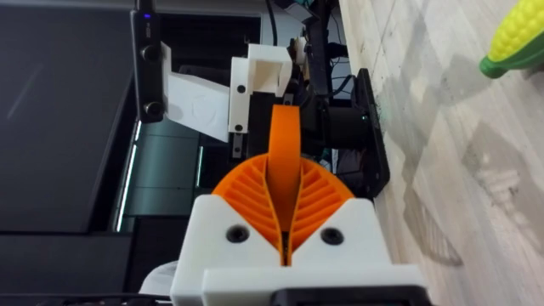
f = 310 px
Is the spot at pixel (6, 64) more remote from the camera than the yellow vegetable at (517, 34)?
Yes.
Which has the lower depth value, the spot at pixel (176, 86) or the spot at pixel (54, 116)? Answer in a sentence.
Depth-wise, of the spot at pixel (176, 86) and the spot at pixel (54, 116), the nearer is the spot at pixel (176, 86).
What distance is the spot at pixel (43, 287) from the camera at? Answer in a sentence.
By my estimate, the spot at pixel (43, 287) is 1927 mm from the camera.
